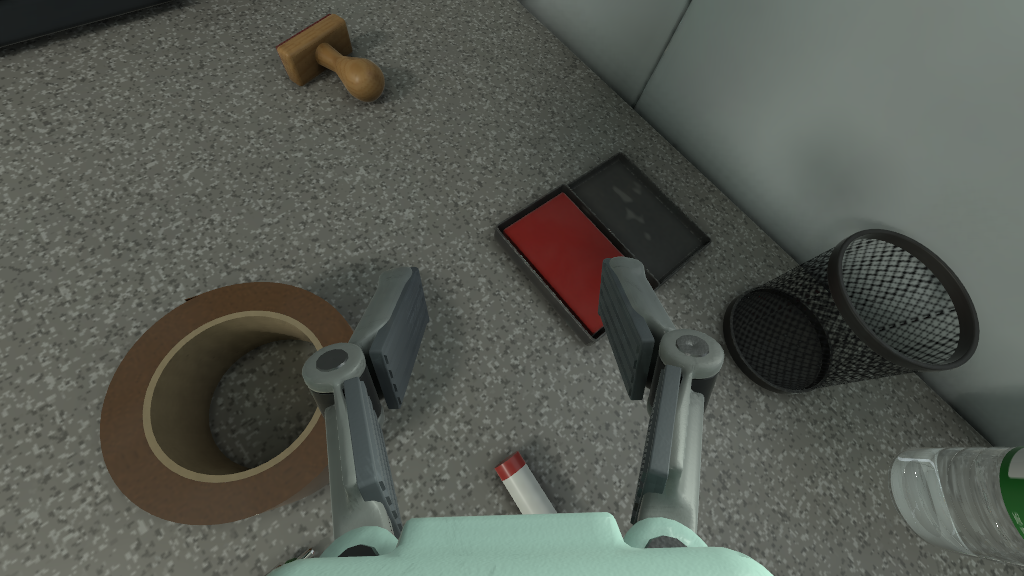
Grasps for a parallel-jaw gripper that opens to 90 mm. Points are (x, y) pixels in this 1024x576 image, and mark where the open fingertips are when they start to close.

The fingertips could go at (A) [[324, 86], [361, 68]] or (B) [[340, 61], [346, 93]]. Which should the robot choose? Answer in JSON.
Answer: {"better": "A", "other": "too_narrow"}

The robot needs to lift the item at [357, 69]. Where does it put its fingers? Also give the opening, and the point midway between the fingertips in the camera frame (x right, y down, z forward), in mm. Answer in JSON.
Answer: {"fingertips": [[293, 86], [353, 40]], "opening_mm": 73, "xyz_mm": [-160, -192, 330]}

